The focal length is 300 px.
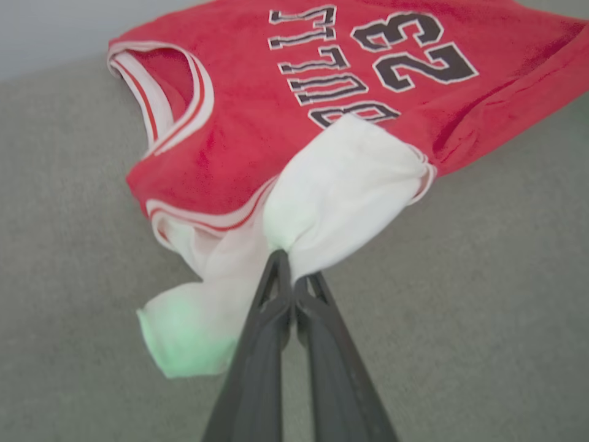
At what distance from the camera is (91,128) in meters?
0.232

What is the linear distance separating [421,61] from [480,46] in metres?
0.061

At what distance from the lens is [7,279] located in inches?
7.45

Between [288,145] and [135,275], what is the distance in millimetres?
137

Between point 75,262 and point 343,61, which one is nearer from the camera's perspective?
point 75,262

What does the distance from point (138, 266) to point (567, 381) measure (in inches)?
11.66

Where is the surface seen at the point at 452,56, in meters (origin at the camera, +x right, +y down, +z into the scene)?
(0.156, -0.163, 0.288)

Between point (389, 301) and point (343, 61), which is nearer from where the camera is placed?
point (389, 301)

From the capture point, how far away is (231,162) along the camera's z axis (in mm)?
218

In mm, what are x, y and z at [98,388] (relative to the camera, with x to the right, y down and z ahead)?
(-112, 96, 169)

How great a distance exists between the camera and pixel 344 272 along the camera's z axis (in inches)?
7.92

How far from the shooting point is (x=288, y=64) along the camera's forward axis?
0.879ft

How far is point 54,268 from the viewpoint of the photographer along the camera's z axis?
7.56 inches

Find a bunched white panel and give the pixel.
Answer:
(343,178)

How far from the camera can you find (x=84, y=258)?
0.639ft

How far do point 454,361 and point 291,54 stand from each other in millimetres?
278

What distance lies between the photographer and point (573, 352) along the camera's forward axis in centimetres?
20.1

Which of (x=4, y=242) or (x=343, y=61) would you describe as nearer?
(x=4, y=242)
